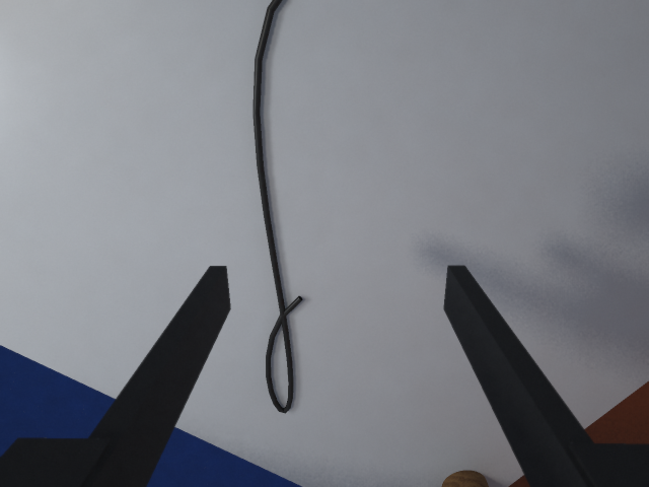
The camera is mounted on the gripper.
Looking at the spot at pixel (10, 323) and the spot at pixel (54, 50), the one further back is the spot at pixel (10, 323).
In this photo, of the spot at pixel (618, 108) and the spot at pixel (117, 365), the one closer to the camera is the spot at pixel (618, 108).
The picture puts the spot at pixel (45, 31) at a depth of 237 millimeters.
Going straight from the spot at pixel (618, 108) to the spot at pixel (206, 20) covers 250 millimeters.
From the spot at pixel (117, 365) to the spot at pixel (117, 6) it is 254 millimeters.
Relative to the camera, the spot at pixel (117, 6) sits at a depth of 233 millimeters.
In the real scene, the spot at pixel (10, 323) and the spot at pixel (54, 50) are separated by 203 millimeters, point to point.
